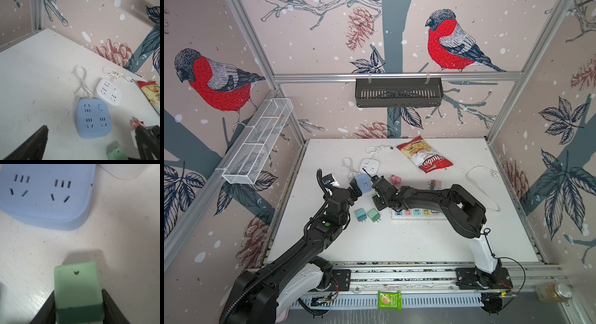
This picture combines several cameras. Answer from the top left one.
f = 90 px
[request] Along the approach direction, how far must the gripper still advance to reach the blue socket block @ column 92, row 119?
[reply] Approximately 11.2 centimeters
